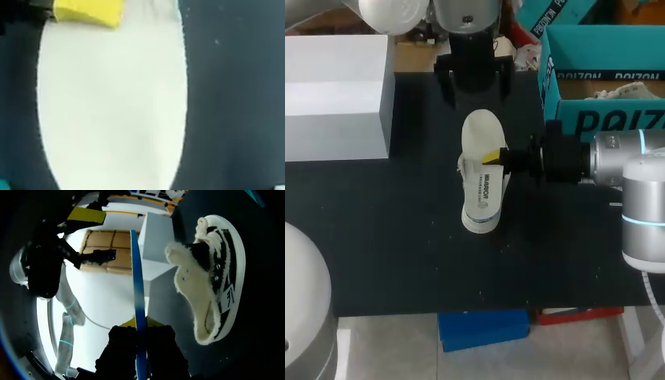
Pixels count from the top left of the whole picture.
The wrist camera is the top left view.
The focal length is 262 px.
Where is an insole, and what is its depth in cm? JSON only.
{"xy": [115, 64], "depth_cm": 13.9}
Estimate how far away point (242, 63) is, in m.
0.296
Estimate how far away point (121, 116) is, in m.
0.140
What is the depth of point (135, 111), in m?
0.140
